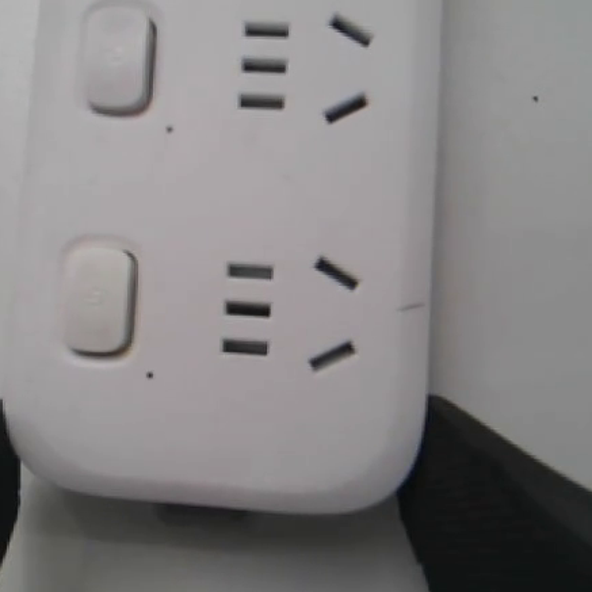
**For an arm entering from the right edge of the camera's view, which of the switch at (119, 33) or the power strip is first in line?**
the power strip

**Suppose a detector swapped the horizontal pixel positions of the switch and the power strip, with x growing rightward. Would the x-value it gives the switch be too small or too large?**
too large

